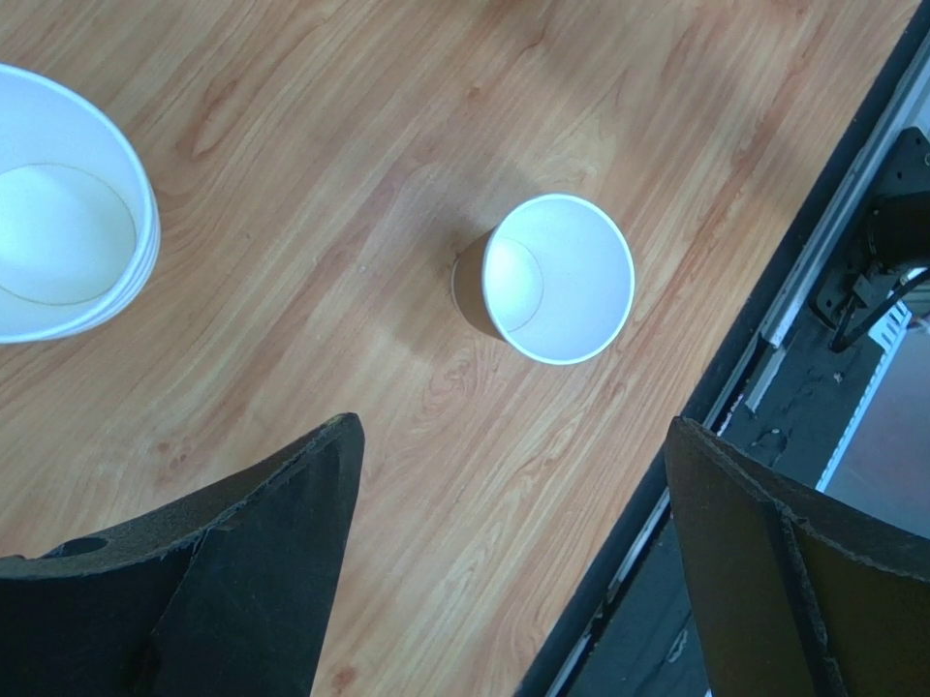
Looking down the gripper's axis, how far ahead of the tips is the cup @ (x=543, y=282) (centimeters)? Return JSON.
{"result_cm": 22.2}
How far do I need to slide sideways to line up with the cup @ (x=543, y=282) (centimeters)? Return JSON. Count right as positive.
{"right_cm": 1.7}
